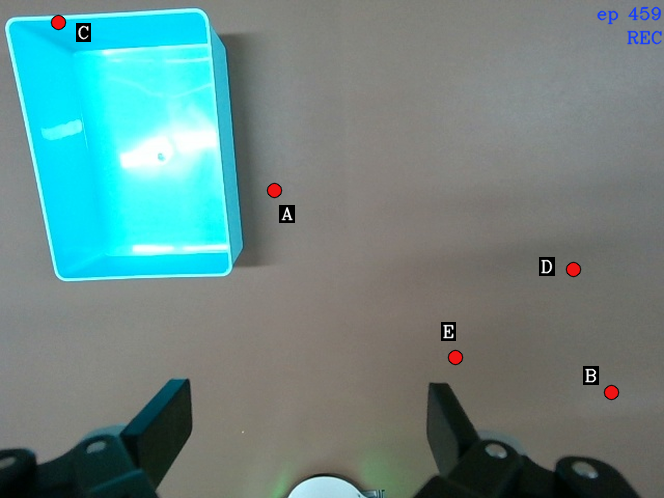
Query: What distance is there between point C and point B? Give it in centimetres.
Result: 95.8 cm
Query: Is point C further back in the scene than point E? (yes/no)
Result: no
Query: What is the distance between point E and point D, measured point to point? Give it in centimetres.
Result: 22.8 cm
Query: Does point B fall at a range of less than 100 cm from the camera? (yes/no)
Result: yes
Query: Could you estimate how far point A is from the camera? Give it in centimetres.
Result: 60.2 cm
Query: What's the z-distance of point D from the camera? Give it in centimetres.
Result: 62.0 cm
